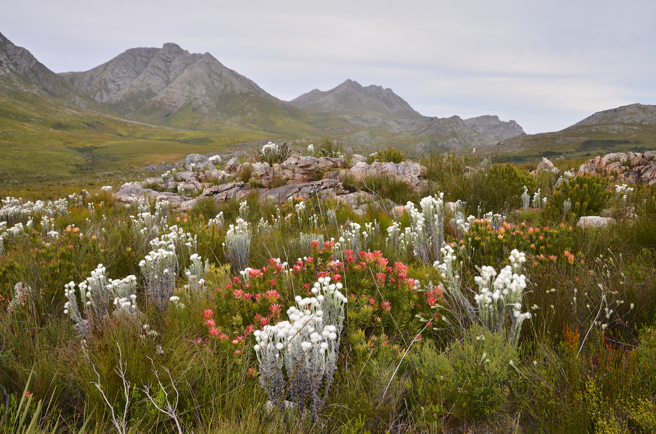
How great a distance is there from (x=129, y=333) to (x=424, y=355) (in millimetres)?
2194

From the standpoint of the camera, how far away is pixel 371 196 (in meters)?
8.60

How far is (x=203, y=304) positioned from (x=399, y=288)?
2.03 metres

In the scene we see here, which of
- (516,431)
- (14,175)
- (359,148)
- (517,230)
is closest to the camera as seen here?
(516,431)

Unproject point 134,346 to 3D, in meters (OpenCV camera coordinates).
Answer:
(-1.43, 0.96, 2.21)

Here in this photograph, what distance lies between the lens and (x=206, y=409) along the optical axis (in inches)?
75.3

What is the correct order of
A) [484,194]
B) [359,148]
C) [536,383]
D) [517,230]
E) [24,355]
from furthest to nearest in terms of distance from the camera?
[359,148]
[484,194]
[517,230]
[24,355]
[536,383]

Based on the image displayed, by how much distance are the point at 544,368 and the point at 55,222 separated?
36.0 feet

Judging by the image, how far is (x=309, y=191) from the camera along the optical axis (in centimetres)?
955

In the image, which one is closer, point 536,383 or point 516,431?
point 516,431

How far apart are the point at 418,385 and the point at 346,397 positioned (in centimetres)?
49

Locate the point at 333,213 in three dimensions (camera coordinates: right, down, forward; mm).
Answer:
(124, -77, 6227)

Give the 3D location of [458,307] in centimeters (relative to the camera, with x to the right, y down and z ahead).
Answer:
(126, 87, 288)

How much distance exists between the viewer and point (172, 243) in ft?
14.5

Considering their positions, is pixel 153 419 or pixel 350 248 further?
pixel 350 248

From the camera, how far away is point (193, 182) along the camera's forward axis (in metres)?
13.2

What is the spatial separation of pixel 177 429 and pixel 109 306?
2.35 metres

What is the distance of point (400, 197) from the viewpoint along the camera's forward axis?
8719 mm

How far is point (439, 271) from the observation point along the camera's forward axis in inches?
133

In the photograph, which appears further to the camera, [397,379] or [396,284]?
[396,284]

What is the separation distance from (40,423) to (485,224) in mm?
4703

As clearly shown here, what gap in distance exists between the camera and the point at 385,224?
590cm

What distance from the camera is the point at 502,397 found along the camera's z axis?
1.81 meters
